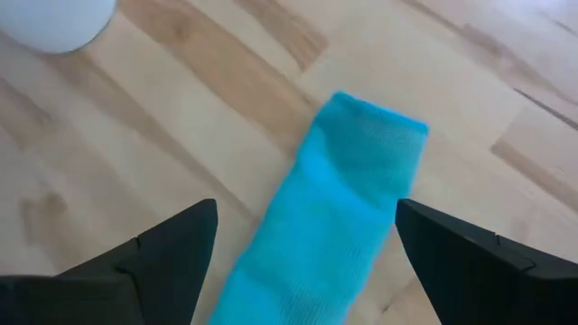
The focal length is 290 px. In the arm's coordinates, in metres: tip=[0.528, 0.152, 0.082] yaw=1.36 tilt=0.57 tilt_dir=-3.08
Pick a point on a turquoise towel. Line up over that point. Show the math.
Turquoise towel: at (339, 203)
Spot straight below the gripper: (327, 216)
Error right in the picture ≈ 0.007 m
Error up in the picture ≈ 0.009 m
Picture right, in the arm's axes = (cos(yaw), sin(yaw)) = (cos(1.36), sin(1.36)) = (0.209, 0.978)
Picture up, in the arm's axes = (-sin(yaw), cos(yaw)) = (-0.978, 0.209)
Move = error right × picture right + error up × picture up = 0.007 × (0.209, 0.978) + 0.009 × (-0.978, 0.209) = (-0.007, 0.009) m
Target = tip + move = (0.528, 0.152) + (-0.007, 0.009) = (0.521, 0.161) m
Distance to move = √((-0.007)² + 0.009²) = 0.011 m
Lined up to begin with (within 0.02 m)? 0.011 < 0.02, so yes
